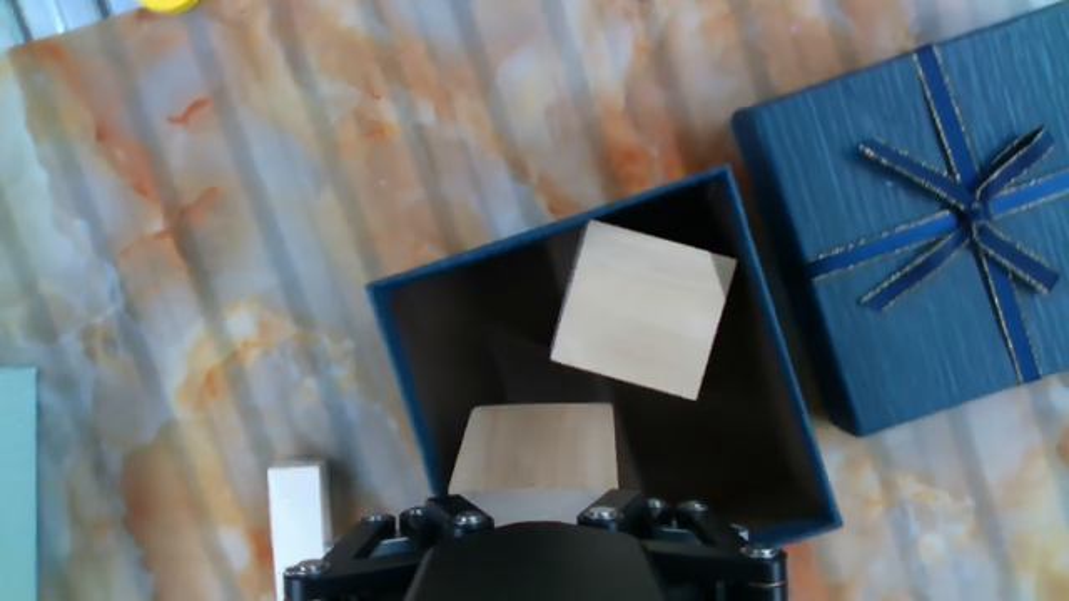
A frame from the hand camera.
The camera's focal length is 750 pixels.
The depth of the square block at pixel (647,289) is 29 centimeters.
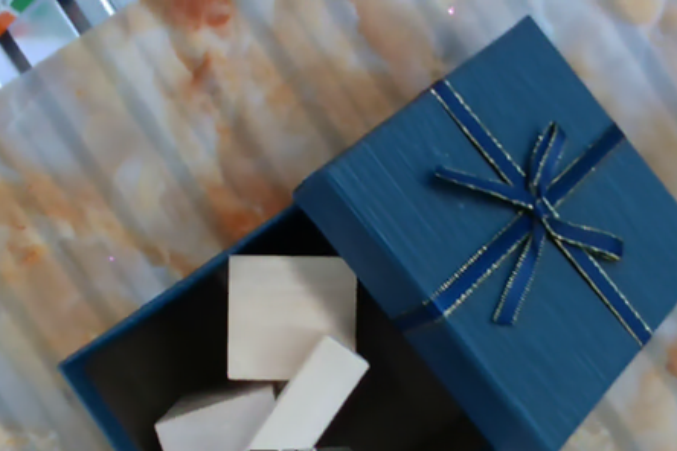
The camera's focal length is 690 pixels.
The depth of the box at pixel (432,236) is 29 centimeters.
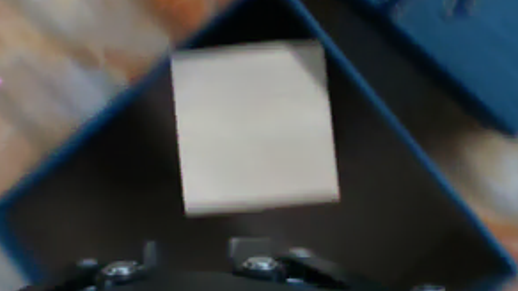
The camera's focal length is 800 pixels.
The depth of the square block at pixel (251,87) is 31 centimeters.
